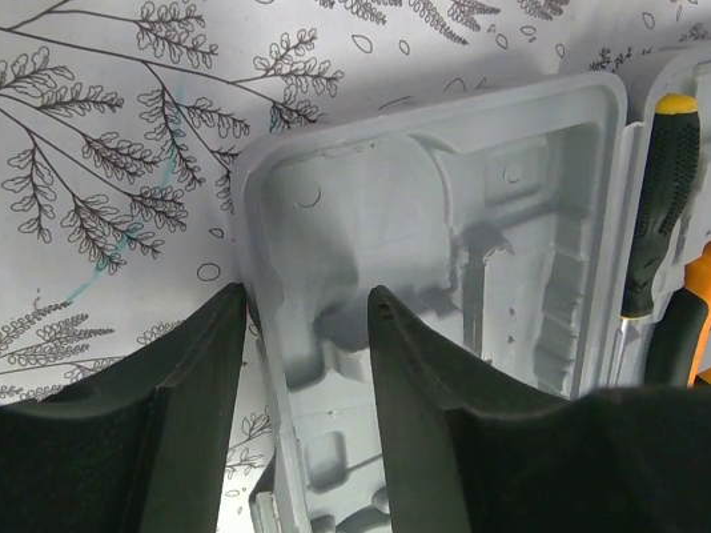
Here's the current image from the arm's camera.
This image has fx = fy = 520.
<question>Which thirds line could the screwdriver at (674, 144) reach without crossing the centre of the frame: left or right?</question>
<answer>right</answer>
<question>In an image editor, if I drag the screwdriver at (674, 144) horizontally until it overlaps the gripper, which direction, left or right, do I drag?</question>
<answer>left</answer>
